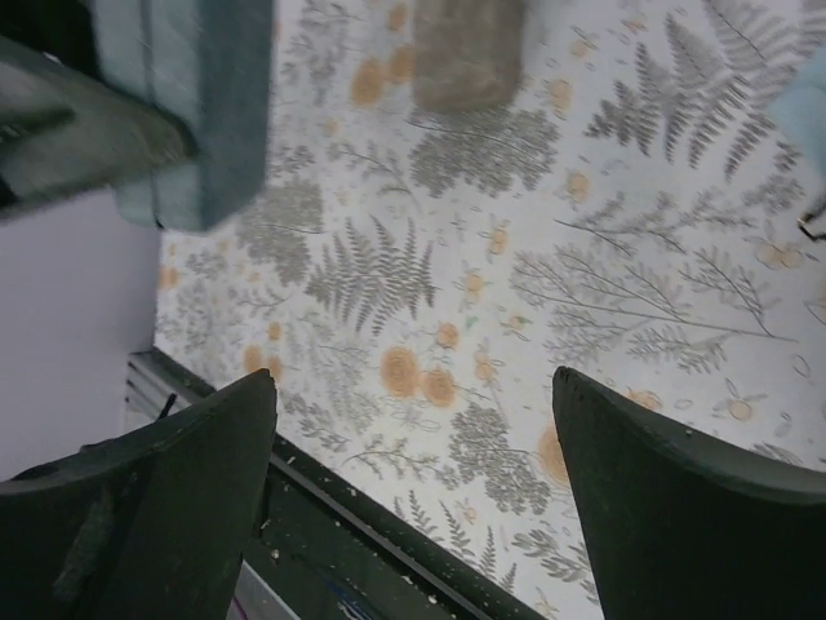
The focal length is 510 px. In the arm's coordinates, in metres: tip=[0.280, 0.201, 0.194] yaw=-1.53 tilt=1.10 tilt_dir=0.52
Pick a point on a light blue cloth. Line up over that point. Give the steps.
Light blue cloth: pixel (798, 110)
Going straight down, the gripper lands at: (633, 359)
Offset right in the picture ≈ 0.079 m
Offset up in the picture ≈ 0.116 m
Picture right, in the arm's axes = (cos(yaw), sin(yaw)) = (cos(-1.53), sin(-1.53)) = (0.041, -0.999)
Picture up, in the arm's axes = (-sin(yaw), cos(yaw)) = (0.999, 0.041)
Move = offset right × picture right + offset up × picture up = 0.079 × (0.041, -0.999) + 0.116 × (0.999, 0.041) = (0.119, -0.074) m
New position = tip + move = (0.280, 0.201) + (0.119, -0.074) = (0.399, 0.127) m
Distance to move = √(0.119² + (-0.074)²) = 0.140 m
Lined up before the move (within 0.02 m)? 0.140 ≥ 0.02, so no
